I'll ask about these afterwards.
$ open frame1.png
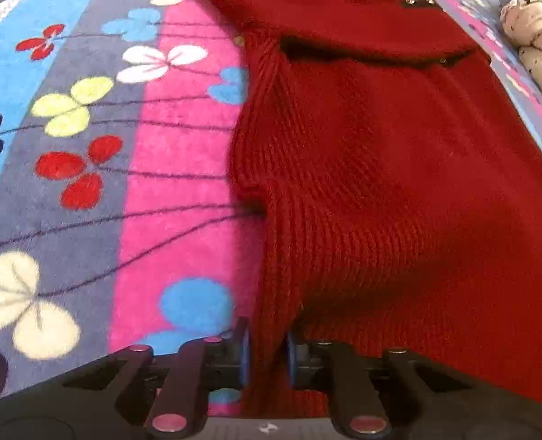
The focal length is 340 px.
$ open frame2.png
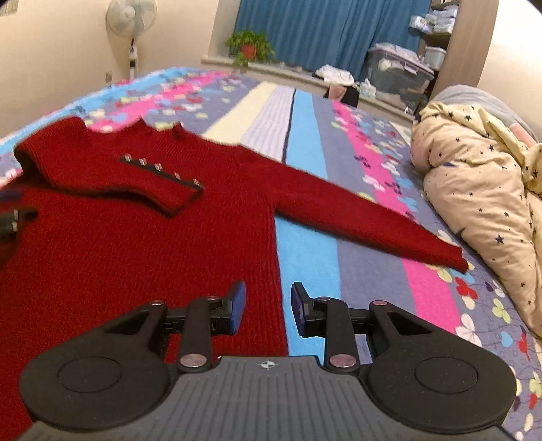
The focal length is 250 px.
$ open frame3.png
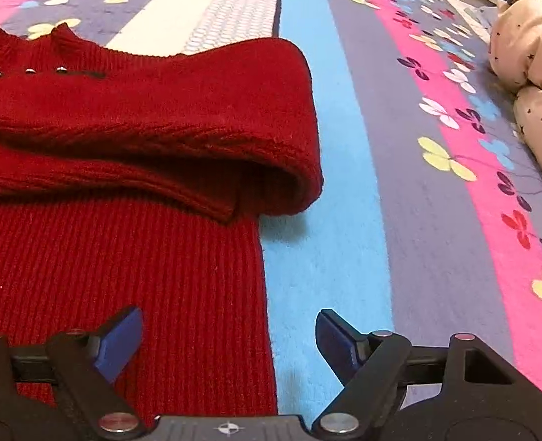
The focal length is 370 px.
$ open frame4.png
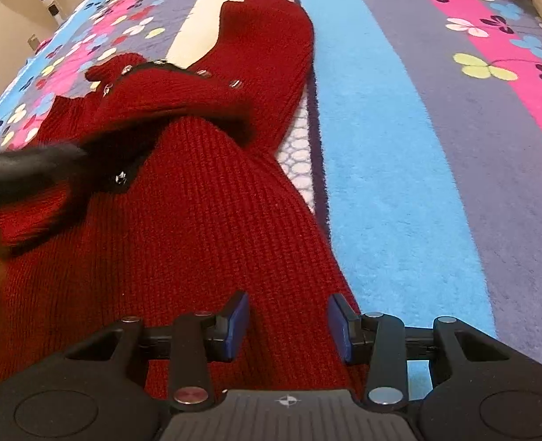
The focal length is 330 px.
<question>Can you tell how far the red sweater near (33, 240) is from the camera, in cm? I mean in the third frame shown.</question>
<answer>about 19.6 cm</answer>
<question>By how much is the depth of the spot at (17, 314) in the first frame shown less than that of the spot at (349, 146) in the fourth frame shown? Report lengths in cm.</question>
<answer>11.9 cm</answer>
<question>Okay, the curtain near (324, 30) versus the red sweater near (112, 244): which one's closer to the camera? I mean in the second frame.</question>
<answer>the red sweater</answer>
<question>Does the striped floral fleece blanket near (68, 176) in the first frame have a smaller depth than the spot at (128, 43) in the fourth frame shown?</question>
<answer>yes</answer>
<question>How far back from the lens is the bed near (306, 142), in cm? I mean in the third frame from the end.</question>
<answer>about 68.3 cm</answer>
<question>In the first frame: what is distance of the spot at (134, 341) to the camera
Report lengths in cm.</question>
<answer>about 15.9 cm</answer>
